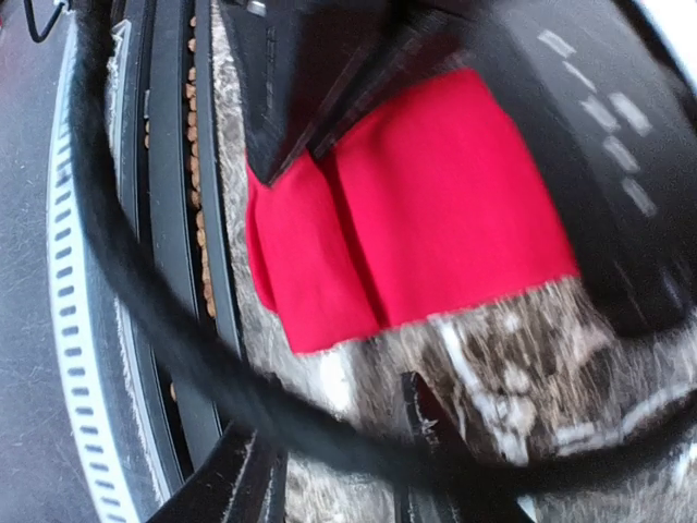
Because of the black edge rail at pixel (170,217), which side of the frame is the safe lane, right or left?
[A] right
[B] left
[A]
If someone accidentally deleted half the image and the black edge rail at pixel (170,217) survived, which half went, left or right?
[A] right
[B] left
[A]
